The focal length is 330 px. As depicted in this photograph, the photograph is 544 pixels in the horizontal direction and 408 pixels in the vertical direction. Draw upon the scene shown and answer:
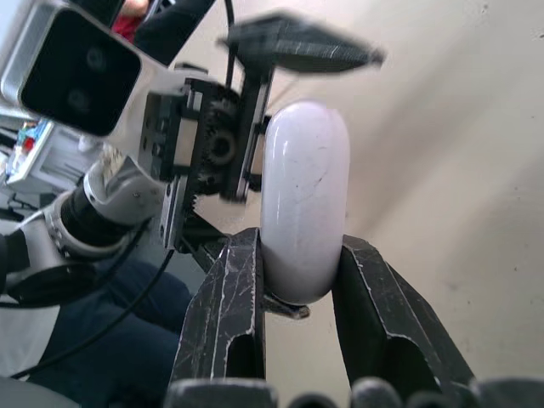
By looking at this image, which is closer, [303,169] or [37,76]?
[303,169]

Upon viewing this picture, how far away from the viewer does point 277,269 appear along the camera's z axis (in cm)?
7.9

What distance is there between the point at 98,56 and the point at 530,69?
200 mm

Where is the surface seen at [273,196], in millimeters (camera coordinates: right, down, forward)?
(0, -2, 79)

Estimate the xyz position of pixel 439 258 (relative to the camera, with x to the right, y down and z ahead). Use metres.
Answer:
(0.081, 0.026, 0.160)

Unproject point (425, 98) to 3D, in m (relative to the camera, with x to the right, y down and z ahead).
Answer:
(0.093, -0.065, 0.201)

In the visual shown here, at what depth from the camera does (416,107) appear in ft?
0.667

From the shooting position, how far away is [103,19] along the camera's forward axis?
141 millimetres

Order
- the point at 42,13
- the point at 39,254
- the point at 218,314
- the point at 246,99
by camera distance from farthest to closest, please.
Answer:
the point at 39,254, the point at 246,99, the point at 42,13, the point at 218,314

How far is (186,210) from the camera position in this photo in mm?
150

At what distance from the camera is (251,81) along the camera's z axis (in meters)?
0.146

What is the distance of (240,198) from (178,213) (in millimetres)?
29

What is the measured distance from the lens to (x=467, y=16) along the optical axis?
0.202m

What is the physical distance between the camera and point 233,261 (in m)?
0.075

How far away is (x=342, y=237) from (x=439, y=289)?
3.74 inches

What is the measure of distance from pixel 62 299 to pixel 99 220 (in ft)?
0.297

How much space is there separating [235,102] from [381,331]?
0.392 ft

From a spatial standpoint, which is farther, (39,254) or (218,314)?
(39,254)

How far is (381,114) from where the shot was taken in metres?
0.220

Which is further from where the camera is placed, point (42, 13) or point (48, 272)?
point (48, 272)

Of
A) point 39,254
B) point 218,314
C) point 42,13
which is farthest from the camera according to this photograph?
point 39,254

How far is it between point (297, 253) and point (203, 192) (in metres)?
0.089

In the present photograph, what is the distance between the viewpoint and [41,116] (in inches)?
4.85
